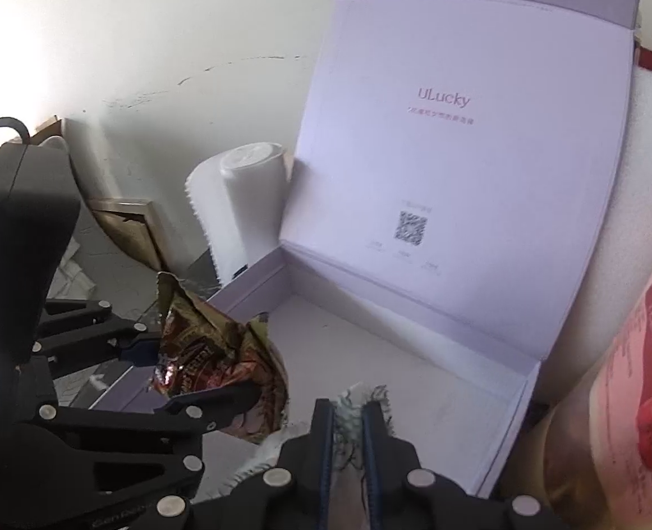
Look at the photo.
is the surface at (441, 199) nearer to camera compared to the surface at (535, 228)
(Y/N) N.
I want the one farther from the camera, the box located at (516, 409) or the surface at (409, 45). The surface at (409, 45).
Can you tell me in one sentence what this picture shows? Black robotic grippers hold a shiny, colourful wrapper and a white patterned packet by an open lilac box, with a white roll standing behind it and a pink-labelled item at the right.
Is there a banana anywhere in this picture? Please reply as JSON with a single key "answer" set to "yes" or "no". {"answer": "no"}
The surface at (113, 469) is how far from the camera? 3.2 inches.
